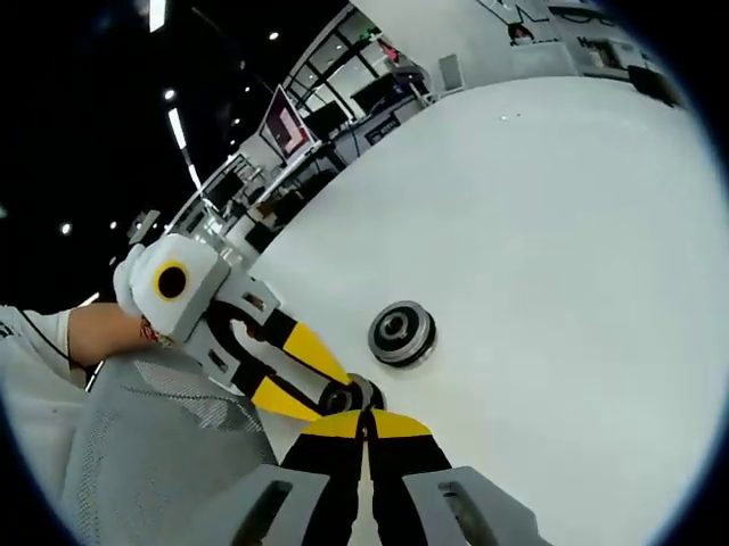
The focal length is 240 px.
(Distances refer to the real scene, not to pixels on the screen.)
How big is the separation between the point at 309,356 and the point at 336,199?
1.333ft

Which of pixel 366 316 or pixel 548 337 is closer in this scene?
pixel 548 337

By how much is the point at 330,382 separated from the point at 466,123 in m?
0.523

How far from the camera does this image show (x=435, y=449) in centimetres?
6.6

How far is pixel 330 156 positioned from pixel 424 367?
85.1 centimetres

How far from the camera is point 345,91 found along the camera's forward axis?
2.887 meters

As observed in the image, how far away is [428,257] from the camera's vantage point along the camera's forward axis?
0.199 meters

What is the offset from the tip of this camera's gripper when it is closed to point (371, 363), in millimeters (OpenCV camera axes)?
(0, -11, 39)

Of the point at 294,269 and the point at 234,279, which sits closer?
the point at 234,279

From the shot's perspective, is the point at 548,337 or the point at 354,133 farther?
the point at 354,133

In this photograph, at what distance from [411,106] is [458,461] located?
2566 millimetres

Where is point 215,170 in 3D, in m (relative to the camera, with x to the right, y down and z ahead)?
(-3.364, -2.724, 4.121)

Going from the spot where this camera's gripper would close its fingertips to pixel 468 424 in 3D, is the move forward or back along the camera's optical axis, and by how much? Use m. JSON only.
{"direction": "back", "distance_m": 0.024}

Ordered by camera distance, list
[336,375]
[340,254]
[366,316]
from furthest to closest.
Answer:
[340,254] → [366,316] → [336,375]

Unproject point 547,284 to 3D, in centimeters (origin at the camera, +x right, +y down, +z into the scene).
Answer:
(11.1, -0.4, 11.8)

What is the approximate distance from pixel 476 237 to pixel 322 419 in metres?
0.172

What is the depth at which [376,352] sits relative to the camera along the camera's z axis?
14.5 cm

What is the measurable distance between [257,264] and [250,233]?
10.921ft

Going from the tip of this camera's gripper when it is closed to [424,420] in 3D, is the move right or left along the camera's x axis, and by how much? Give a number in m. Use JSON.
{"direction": "right", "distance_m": 0.028}

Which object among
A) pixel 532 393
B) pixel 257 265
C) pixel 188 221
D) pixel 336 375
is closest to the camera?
pixel 532 393

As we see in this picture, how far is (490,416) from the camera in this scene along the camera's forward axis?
0.097m

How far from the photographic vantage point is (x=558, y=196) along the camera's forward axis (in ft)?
0.482

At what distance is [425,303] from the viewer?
0.561ft

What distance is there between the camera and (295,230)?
0.512 metres

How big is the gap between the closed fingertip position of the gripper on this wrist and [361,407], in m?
0.008

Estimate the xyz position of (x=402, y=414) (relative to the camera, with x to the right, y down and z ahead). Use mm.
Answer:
(21, 72, 127)

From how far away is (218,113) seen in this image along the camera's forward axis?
2609 mm
